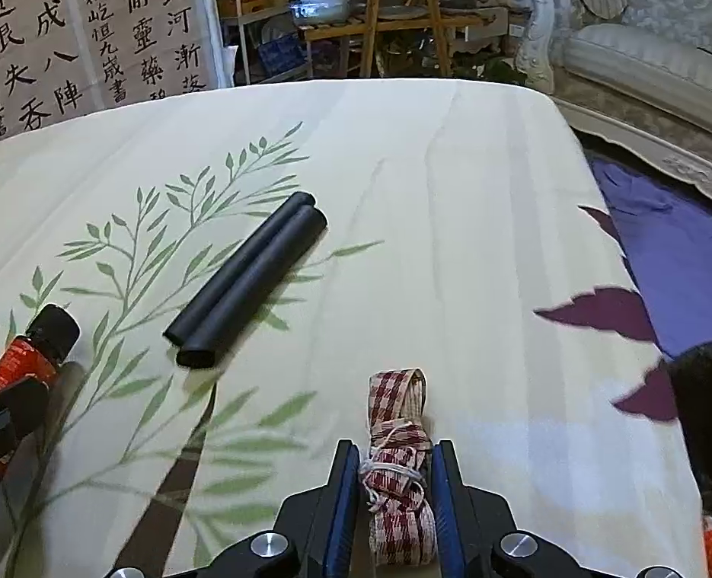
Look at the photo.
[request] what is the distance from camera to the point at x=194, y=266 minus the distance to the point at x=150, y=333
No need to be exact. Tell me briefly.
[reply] It's 29 mm deeper.
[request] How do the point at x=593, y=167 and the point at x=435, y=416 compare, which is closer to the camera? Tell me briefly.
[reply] That's the point at x=435, y=416.
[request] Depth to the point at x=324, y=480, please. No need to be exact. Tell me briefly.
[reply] Roughly 124 mm from the viewpoint.
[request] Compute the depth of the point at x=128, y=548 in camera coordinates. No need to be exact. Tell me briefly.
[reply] 111 mm from the camera.
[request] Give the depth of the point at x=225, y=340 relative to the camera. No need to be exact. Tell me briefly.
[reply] 161 mm.
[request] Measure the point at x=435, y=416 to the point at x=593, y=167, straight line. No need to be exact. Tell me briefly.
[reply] Best guess: 1597 mm.
